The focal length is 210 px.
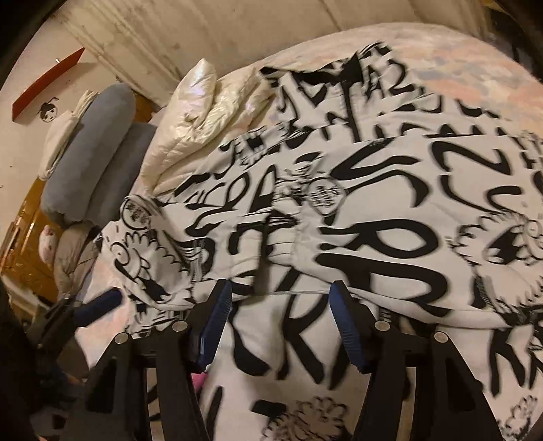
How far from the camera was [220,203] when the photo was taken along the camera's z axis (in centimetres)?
32.3

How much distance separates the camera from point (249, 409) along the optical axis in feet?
0.445

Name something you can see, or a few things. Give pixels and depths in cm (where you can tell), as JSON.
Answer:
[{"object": "garment", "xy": [374, 211], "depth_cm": 19.7}, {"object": "jacket", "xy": [202, 111], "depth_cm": 39.8}, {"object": "bedspread", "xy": [477, 67]}]

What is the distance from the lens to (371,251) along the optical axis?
6.93 inches

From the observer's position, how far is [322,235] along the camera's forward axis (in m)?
0.209

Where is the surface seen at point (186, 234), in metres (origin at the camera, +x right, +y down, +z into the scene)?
(-0.134, 0.021, 0.318)

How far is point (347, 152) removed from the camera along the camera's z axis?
0.257 metres

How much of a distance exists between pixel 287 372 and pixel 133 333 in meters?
0.266

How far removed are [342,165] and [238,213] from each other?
5.94 inches

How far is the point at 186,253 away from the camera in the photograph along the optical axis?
0.965 feet

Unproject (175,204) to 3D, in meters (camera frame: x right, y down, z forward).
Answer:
(-0.188, -0.033, 0.384)

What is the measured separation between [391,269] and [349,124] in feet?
0.731

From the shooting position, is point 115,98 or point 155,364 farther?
point 115,98

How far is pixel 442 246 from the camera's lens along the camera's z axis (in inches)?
5.83

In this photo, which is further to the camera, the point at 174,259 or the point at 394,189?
the point at 174,259

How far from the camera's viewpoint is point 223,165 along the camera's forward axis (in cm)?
37.6

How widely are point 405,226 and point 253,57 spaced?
1.551 m

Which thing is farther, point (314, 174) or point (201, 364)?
point (314, 174)
